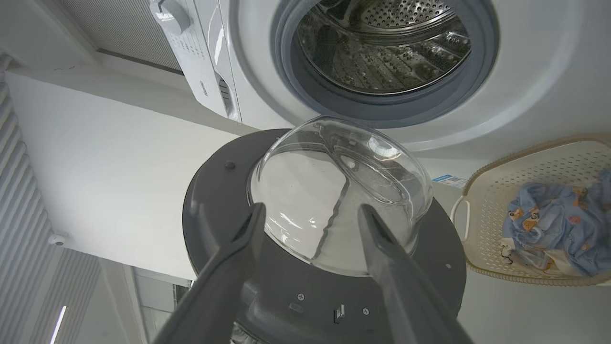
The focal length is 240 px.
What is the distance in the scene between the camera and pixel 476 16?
0.26 metres

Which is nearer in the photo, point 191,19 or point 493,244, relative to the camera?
point 191,19

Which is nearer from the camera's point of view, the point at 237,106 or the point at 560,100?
the point at 560,100

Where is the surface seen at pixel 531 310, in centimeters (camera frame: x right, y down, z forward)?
(44.2, 27.5, 44.2)

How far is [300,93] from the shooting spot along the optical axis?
18.60 inches

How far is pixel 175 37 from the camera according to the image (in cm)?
39.9

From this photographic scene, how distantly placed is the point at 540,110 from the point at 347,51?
363mm

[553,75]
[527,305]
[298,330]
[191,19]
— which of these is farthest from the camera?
[527,305]

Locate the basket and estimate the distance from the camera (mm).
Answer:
(487, 200), 524 mm

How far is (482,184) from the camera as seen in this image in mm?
524

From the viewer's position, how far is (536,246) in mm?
409

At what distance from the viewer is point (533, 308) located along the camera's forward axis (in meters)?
0.44

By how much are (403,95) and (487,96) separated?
0.509 feet

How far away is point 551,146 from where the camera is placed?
38.7 centimetres

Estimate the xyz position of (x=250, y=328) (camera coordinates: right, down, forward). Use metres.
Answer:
(-0.053, 0.155, 0.231)

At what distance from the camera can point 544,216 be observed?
409 mm

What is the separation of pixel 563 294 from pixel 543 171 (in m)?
0.22

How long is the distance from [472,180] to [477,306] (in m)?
0.31
